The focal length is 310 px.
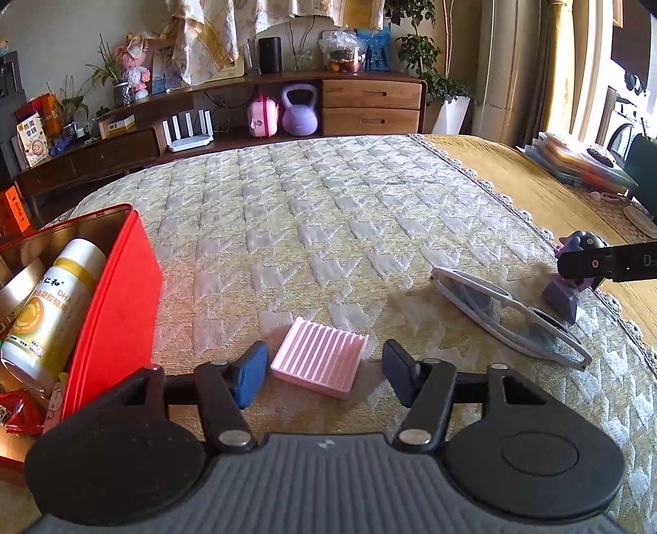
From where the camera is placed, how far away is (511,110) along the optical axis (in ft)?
4.100

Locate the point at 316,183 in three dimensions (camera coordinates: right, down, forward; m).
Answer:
(-0.009, -0.095, 0.314)

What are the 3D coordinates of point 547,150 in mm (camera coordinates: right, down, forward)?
(388, -214, 402)

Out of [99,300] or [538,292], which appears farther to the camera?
[538,292]

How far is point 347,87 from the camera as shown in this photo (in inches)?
48.53

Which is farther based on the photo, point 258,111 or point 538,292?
point 258,111

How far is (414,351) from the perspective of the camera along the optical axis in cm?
16.4

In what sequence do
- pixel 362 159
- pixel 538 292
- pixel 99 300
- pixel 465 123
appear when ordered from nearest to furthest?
pixel 99 300, pixel 538 292, pixel 362 159, pixel 465 123

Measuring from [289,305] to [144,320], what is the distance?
0.303 ft

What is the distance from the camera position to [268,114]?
1.297 m

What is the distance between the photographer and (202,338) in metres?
0.172

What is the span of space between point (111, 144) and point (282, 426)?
167.7 centimetres

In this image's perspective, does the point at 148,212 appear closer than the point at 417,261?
No

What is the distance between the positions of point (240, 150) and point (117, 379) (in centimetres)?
35.1

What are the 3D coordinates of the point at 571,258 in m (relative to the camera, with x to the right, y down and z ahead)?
(0.169, -0.010, 0.160)

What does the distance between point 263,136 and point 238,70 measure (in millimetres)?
416

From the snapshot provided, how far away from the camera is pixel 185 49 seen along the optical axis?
1109 millimetres

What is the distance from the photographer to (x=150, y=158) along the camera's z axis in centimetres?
131.0

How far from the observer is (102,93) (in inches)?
47.82

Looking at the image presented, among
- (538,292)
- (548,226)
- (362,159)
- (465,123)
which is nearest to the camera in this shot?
(538,292)

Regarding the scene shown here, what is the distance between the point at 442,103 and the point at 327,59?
24.42 inches

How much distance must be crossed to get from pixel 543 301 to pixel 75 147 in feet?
6.416

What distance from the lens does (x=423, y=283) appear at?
20.4cm
